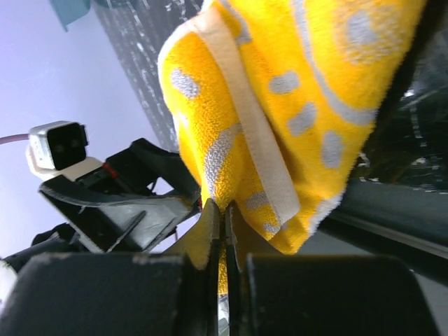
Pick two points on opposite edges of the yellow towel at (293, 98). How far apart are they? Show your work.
Real span ≈ 10.3 cm
Edges: (167, 41), (369, 133)
Apparent span = √((369 − 167)² + (133 − 41)²) = 222 px
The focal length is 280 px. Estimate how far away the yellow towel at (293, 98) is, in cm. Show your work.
Distance = focal length × real span / apparent span = 280 × 10.3 / 222 = 13.0 cm
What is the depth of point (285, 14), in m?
0.106
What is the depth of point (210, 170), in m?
0.132
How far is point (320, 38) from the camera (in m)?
0.097
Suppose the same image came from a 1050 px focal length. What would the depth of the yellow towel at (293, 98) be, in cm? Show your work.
Distance = focal length × real span / apparent span = 1050 × 10.3 / 222 = 48.7 cm
